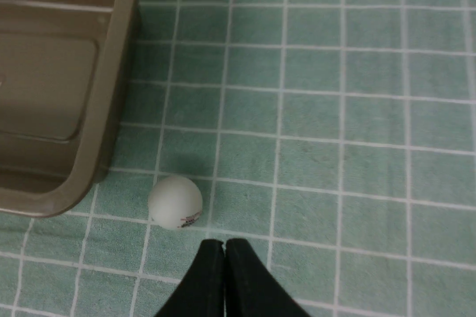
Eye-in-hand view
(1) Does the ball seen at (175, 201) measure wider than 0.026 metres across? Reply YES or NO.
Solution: YES
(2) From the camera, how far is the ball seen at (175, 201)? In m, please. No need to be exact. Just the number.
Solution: 0.28
